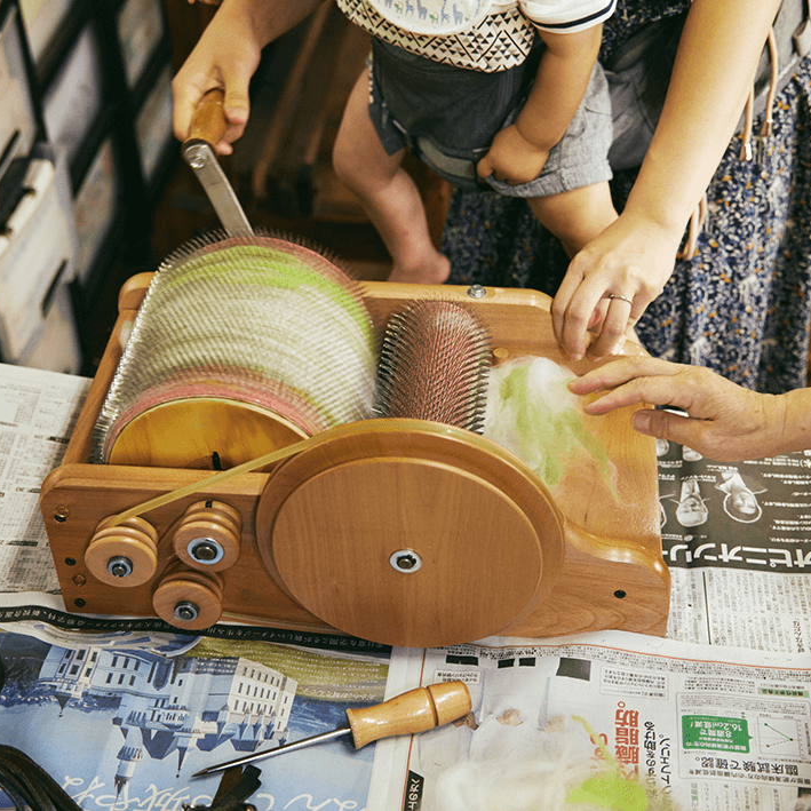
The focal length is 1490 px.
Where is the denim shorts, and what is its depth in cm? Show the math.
Position in the image: (475, 118)
Opposite edges: (371, 93), (607, 151)
Size in pixels = √((607 − 371)² + (151 − 93)²) = 243 px
Physical size ≈ 20.0 cm
Depth = focal length × physical size / size in pixels = 1490 × 20.0 / 243 = 122.6 cm
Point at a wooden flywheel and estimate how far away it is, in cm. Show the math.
Position in the image: (410, 533)
Opposite edges: (256, 513), (564, 554)
Size in pixels = √((564 − 256)² + (554 − 513)²) = 311 px
Physical size ≈ 21.2 cm
Depth = focal length × physical size / size in pixels = 1490 × 21.2 / 311 = 101.6 cm
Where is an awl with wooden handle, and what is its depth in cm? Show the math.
Position in the image: (382, 720)
Opposite edges: (192, 776), (469, 697)
Size in pixels = √((469 − 192)² + (776 − 697)²) = 288 px
Physical size ≈ 20.1 cm
Depth = focal length × physical size / size in pixels = 1490 × 20.1 / 288 = 104.0 cm
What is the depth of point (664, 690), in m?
1.074
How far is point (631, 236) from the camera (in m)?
1.109
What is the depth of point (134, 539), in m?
1.032
